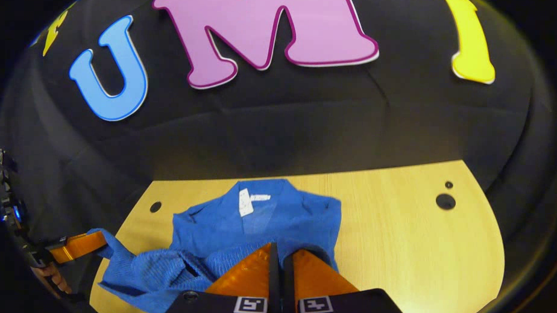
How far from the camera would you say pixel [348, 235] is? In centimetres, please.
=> 34.5
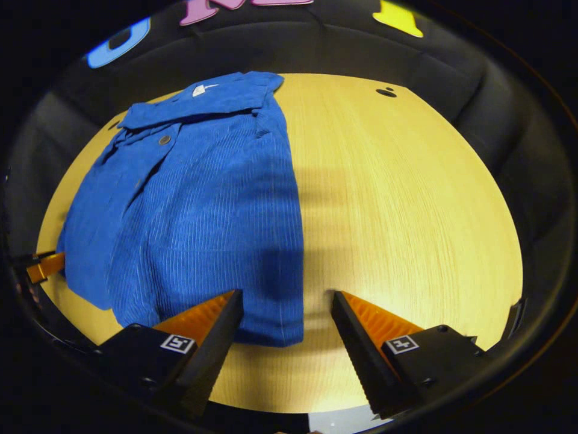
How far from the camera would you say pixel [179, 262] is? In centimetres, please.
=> 14.3
